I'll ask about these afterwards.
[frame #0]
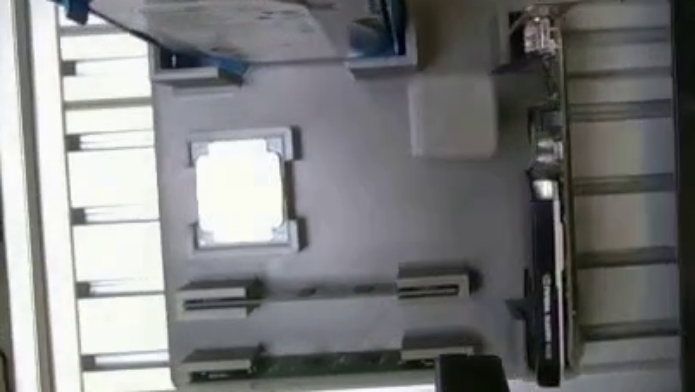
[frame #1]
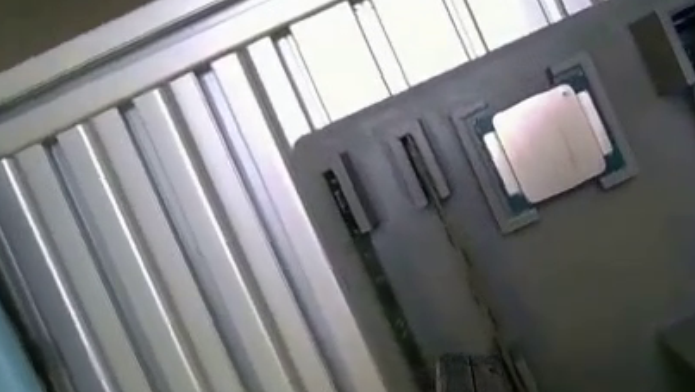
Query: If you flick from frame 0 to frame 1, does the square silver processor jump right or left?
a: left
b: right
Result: b
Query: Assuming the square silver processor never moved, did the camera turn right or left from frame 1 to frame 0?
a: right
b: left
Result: a
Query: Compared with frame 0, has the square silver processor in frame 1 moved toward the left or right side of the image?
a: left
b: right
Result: b
